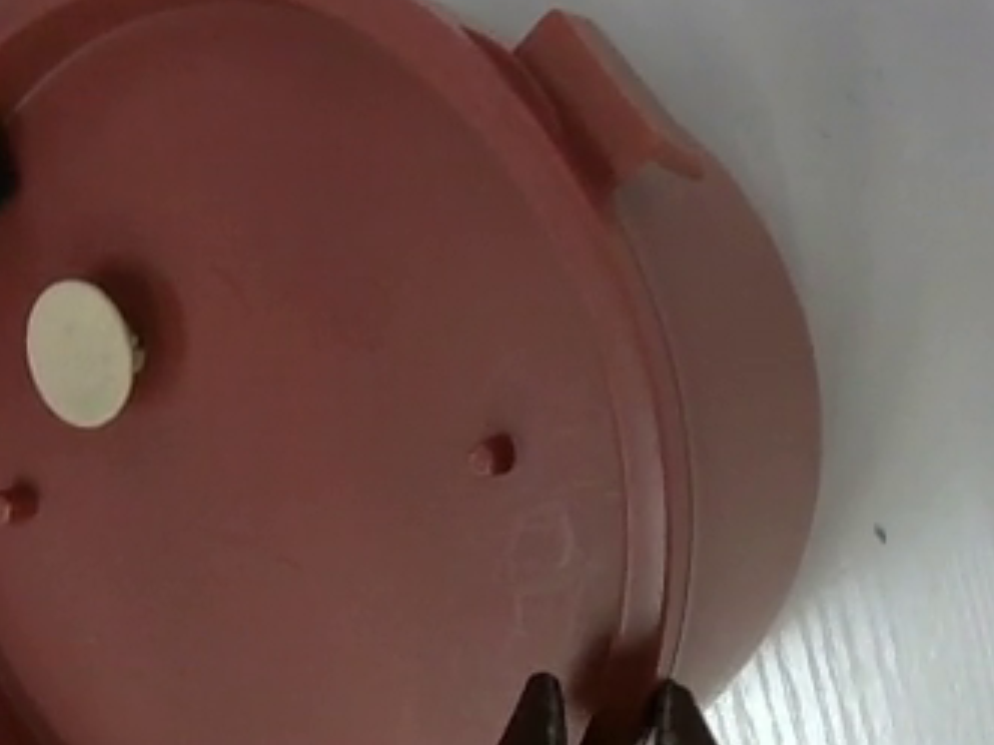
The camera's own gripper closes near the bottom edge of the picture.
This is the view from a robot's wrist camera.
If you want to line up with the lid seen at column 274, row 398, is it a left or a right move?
left
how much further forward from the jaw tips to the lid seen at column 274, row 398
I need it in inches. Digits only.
1.7
